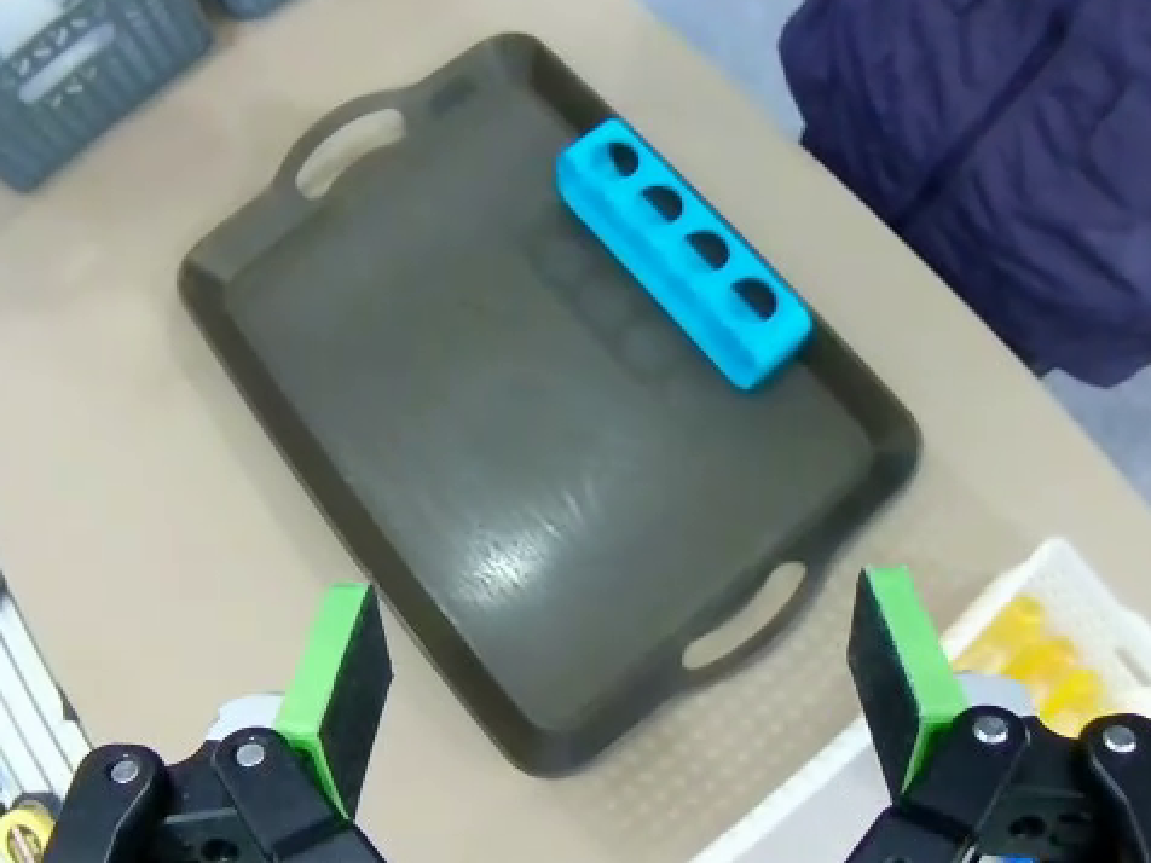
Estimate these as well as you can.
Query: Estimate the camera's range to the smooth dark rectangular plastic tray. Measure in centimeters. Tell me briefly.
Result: Somewhere near 49.0 cm.
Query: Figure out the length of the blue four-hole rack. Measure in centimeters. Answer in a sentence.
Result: It's 17.3 cm long.
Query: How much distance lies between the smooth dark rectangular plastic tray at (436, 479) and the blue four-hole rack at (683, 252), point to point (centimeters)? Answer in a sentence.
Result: It's about 18.9 cm.
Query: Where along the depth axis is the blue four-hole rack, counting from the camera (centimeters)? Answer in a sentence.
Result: It's about 48.2 cm away.
